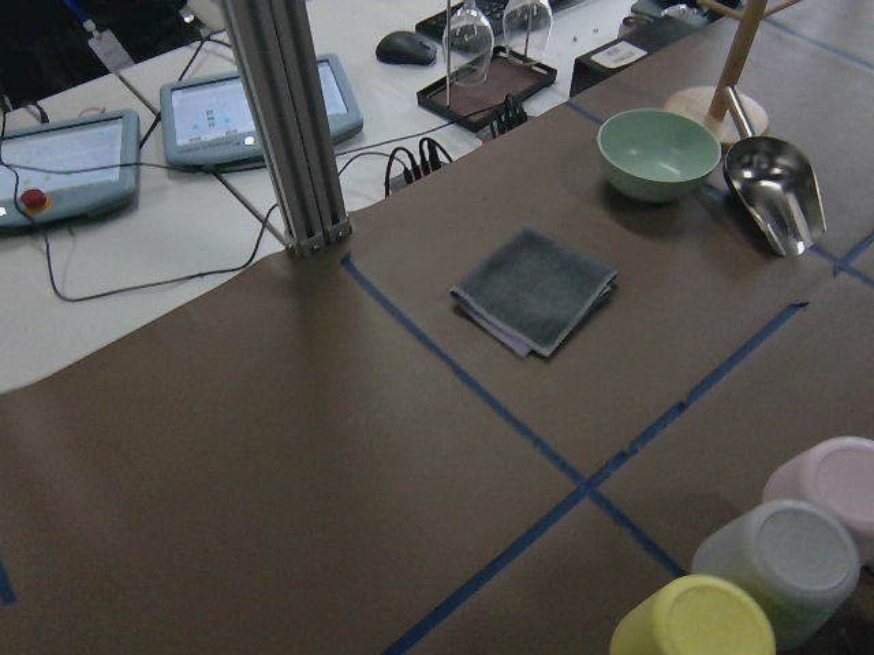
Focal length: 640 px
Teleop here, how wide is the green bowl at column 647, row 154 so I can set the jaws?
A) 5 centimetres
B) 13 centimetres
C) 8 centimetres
B
